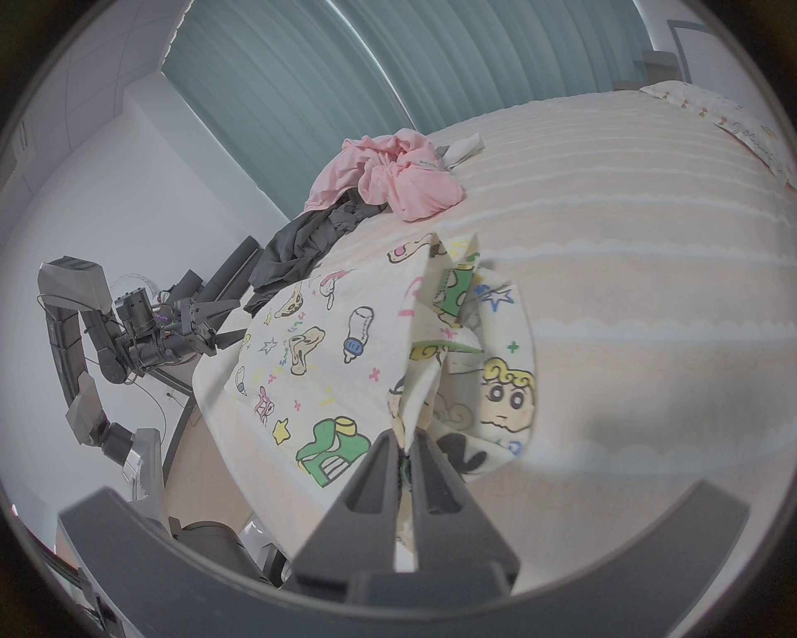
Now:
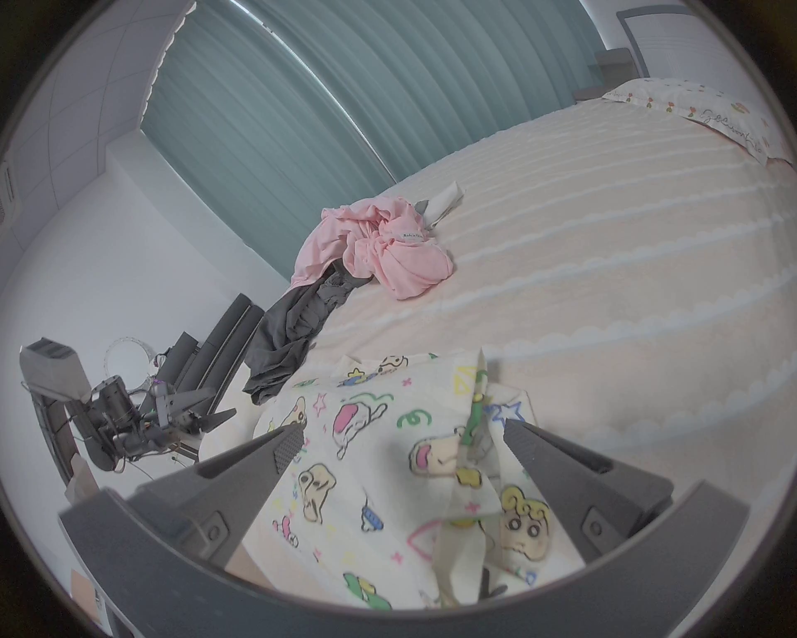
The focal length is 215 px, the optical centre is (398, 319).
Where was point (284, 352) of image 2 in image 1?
[289, 266]
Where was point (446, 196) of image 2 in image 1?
[467, 143]
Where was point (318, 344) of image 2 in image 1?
[323, 263]
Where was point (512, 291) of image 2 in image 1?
[514, 212]
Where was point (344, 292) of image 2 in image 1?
[355, 221]
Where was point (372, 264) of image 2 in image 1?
[386, 184]
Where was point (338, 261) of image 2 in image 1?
[353, 189]
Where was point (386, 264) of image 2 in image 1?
[400, 184]
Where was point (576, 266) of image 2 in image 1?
[577, 199]
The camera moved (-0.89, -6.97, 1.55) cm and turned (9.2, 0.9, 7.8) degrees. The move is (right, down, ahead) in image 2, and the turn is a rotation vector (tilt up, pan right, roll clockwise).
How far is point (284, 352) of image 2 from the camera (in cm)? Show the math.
Match in image 1: (289, 266)
Lens distortion: too large to triangulate
Depth by eye ≈ 35.4 cm
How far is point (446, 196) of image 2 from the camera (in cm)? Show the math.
Match in image 1: (467, 143)
Lens distortion: too large to triangulate
Depth by eye ≈ 42.6 cm
